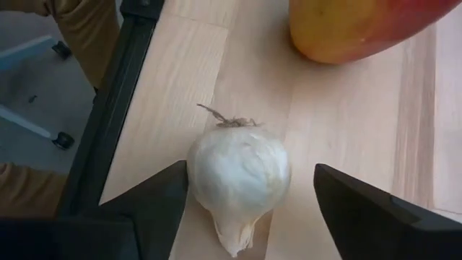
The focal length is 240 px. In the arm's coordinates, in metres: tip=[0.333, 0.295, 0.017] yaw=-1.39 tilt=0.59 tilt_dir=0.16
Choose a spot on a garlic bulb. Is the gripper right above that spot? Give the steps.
Garlic bulb: at (238, 177)
Spot straight below the gripper: (255, 171)
Offset right in the image ≈ -0.008 m
Offset up in the image ≈ -0.004 m
Image right, in the arm's axes = (cos(yaw), sin(yaw)) = (cos(-1.39), sin(-1.39)) = (0.180, -0.984)
Image up, in the arm's axes = (-sin(yaw), cos(yaw)) = (0.984, 0.180)
Move = offset right * image right + offset up * image up = -0.008 * (0.180, -0.984) + (-0.004) * (0.984, 0.180) = (-0.005, 0.007) m
Goal = tip + move = (0.333, 0.295) + (-0.005, 0.007) = (0.328, 0.302) m
Length of the move = sqrt((-0.005)^2 + 0.007^2) = 0.009 m
Lined up (within 0.02 m)? 0.009 < 0.02, so yes
